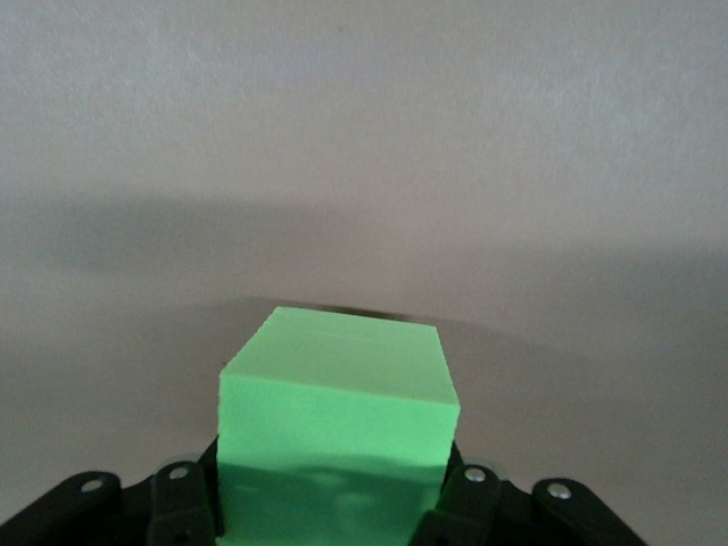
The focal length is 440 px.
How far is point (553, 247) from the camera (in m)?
0.177
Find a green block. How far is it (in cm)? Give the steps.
Pixel: (339, 408)
Endpoints: (220, 425), (454, 428)
Size in the image = sqrt((454 - 220)**2 + (428 - 425)**2) = 234 px
True size ~ 5.8 cm
Depth = focal length * true size / size in the image = 440 * 5.8 / 234 = 10.9 cm
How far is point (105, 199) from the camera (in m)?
0.185
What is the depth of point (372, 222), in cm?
17.9
